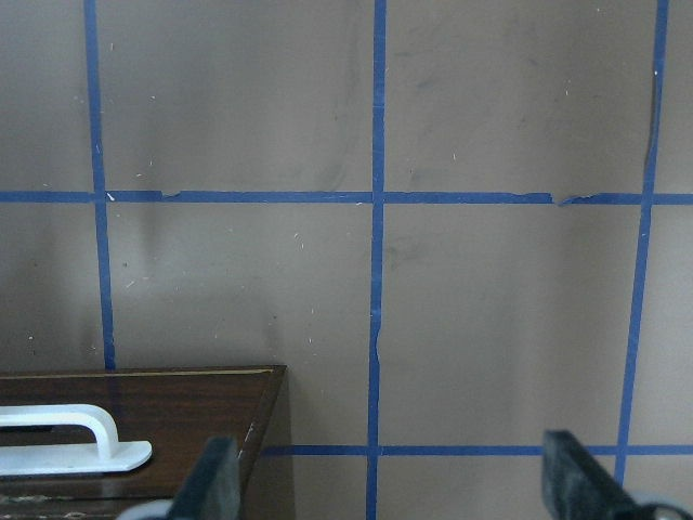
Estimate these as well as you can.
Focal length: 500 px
The distance between the lens and the point at column 624, row 187 is 44.1 cm.
The distance from the camera to the point at column 283, row 367 is 46.1 cm.
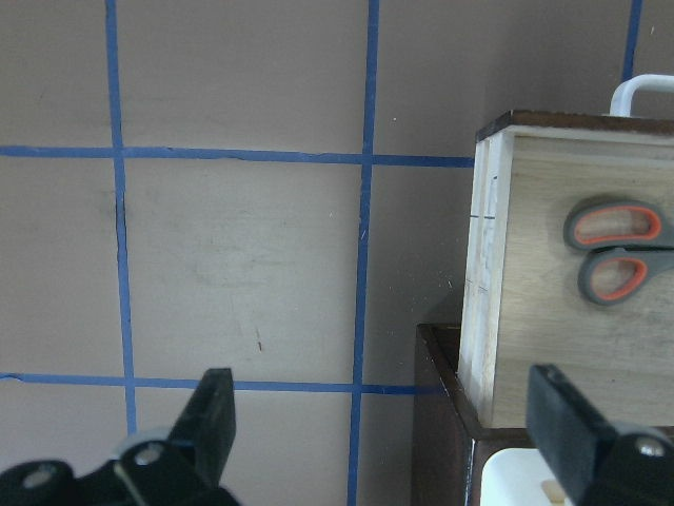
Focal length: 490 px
The distance between the lens and the point at column 272, row 83 is 46.3 cm.
The distance from the camera to the point at column 48, row 46 is 45.7 cm.
